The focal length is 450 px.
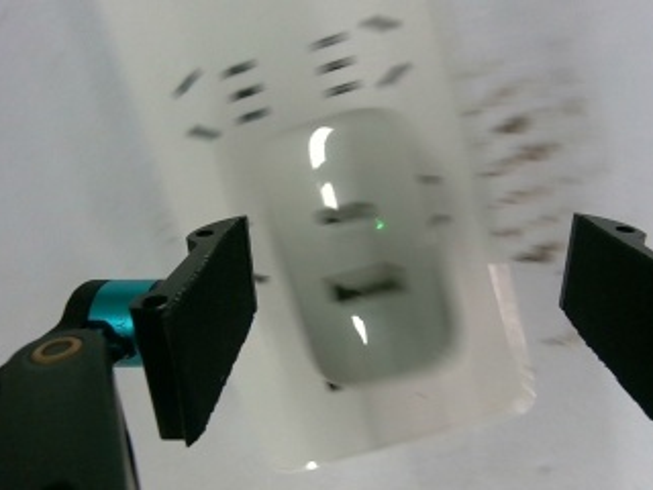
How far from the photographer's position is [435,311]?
126mm

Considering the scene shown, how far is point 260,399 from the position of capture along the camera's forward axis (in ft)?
0.44

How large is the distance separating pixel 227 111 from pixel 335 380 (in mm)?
82

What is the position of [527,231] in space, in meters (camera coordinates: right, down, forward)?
(0.070, -0.005, 0.148)

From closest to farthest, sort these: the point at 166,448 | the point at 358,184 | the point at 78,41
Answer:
the point at 358,184 → the point at 78,41 → the point at 166,448

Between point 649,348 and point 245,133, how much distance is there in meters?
0.10

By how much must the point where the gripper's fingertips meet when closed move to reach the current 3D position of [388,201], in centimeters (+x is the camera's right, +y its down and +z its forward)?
(-0.1, -1.9, 1.1)

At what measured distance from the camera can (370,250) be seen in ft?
0.41

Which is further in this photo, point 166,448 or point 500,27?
point 166,448

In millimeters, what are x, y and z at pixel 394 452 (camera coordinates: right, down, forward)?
(26, 78, 166)

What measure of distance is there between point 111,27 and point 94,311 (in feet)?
0.36

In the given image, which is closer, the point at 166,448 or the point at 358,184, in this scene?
the point at 358,184

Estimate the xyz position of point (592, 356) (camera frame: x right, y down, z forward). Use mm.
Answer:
(97, 41, 153)

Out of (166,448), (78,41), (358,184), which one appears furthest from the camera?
(166,448)

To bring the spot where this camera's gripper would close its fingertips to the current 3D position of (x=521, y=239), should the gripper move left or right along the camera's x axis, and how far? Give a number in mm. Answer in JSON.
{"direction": "right", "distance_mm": 49}

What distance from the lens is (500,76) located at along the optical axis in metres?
0.14

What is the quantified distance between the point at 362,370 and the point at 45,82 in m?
0.14

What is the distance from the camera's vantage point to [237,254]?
96mm

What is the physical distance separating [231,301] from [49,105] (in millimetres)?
111

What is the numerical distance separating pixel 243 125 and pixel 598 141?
4.54 inches

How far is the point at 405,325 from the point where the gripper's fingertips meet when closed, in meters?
0.02

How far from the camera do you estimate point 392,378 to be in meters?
0.13

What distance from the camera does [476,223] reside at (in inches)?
4.76

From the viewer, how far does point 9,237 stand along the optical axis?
16.3 centimetres

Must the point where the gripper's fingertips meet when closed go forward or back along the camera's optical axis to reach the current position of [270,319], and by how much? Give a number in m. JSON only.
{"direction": "forward", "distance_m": 0.019}

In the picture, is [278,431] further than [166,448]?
No

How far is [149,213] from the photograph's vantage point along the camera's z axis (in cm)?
15.7
